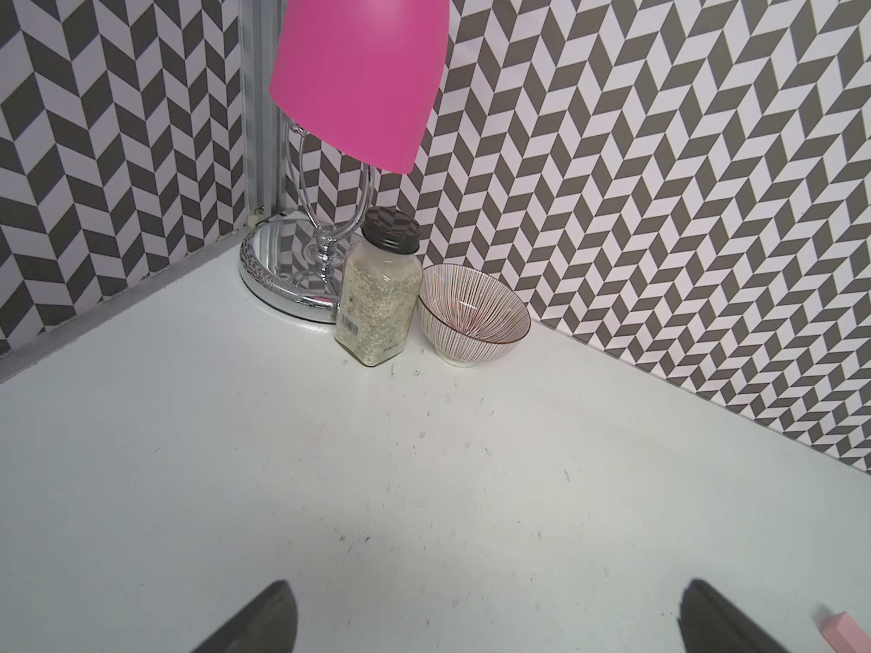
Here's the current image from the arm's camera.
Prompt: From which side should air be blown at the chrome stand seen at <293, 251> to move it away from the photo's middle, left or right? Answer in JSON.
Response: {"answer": "right"}

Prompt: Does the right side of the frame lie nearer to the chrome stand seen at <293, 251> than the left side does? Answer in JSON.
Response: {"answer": "no"}

